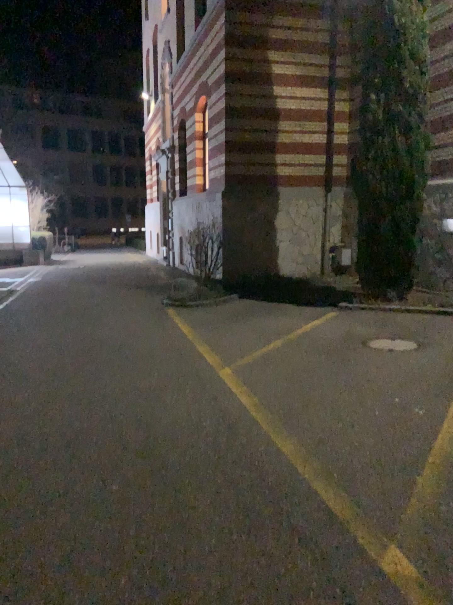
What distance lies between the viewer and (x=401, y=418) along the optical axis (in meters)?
3.90

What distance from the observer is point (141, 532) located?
2557 mm

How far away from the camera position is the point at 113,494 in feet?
9.61

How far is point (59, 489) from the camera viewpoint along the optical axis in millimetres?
2992

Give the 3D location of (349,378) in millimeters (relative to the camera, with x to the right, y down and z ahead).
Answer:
(1210, 804, 4918)

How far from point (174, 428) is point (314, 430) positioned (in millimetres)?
1056

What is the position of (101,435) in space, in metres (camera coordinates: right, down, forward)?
(-0.93, 1.04, 3.76)

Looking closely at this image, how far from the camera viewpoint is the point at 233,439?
11.9ft

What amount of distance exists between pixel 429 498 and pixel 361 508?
0.40 meters

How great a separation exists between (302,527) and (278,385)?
225 centimetres

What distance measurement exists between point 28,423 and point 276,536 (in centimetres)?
239

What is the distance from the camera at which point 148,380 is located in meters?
4.97

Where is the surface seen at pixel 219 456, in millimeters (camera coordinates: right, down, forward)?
(-41, 1076, 3381)

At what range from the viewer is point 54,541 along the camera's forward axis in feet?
8.20

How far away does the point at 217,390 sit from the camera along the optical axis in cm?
468

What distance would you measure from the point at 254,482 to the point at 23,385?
9.38 feet

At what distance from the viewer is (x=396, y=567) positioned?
7.31ft
